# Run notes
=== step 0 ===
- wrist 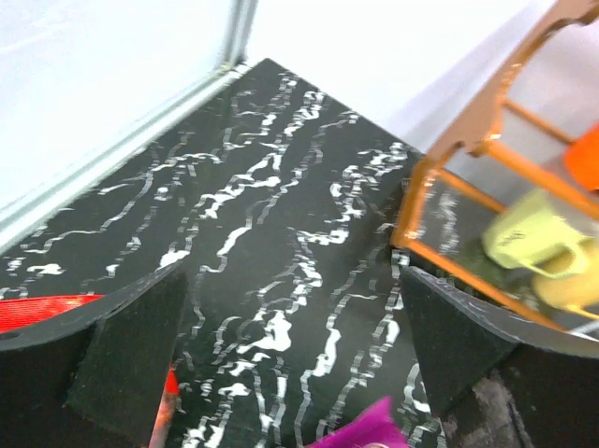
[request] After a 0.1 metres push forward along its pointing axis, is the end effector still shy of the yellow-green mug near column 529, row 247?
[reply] Yes.
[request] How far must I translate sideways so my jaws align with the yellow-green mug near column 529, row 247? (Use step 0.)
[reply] Right 0.281 metres.
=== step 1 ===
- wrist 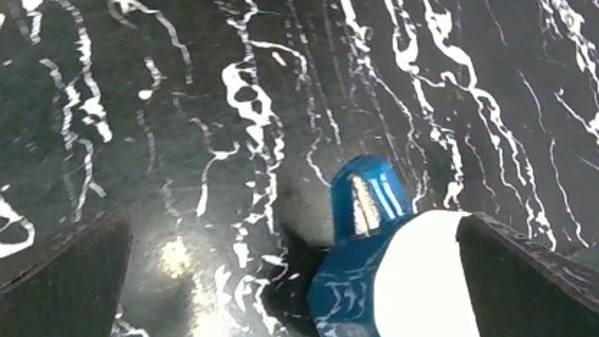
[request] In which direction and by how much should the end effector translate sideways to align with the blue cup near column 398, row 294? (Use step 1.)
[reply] Right 0.041 metres.
